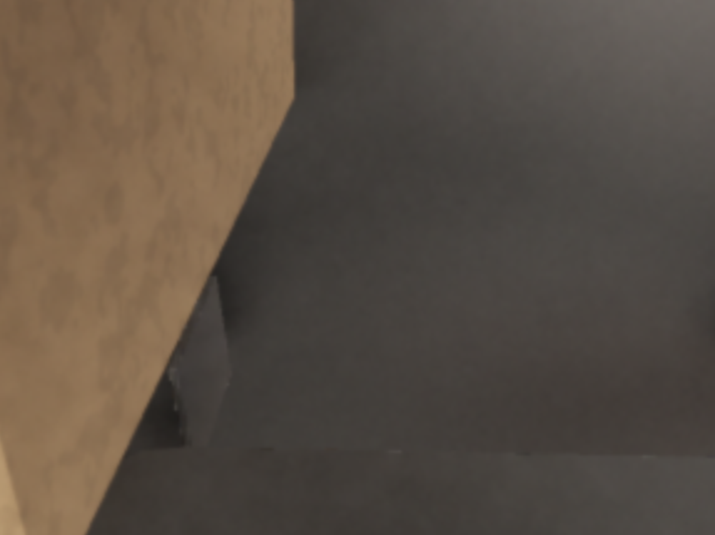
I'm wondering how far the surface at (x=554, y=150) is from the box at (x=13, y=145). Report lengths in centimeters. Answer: Around 10.9 centimeters, point to point.
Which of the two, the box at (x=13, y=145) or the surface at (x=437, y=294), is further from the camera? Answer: The surface at (x=437, y=294) is deeper.
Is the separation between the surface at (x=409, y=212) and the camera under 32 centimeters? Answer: Yes.
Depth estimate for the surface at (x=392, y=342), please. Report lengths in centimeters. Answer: Estimated at 16.9 centimeters.
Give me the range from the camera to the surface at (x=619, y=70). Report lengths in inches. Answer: It's about 5.2 inches away.
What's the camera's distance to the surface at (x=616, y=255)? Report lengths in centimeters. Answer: Roughly 15.2 centimeters.
